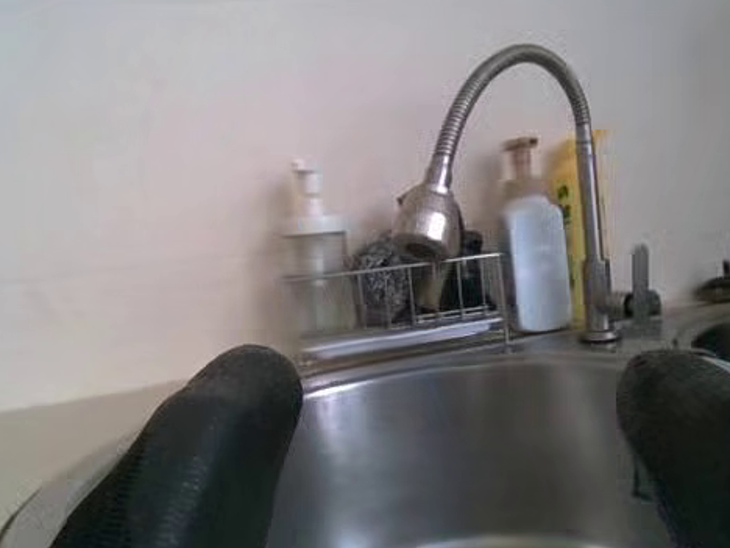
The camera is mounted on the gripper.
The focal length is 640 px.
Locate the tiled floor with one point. no tiled floor in view
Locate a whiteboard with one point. not visible
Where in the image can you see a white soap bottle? (535, 255)
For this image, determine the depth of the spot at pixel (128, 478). 6.3 centimeters
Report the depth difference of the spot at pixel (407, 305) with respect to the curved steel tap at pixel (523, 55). 8.9 centimeters
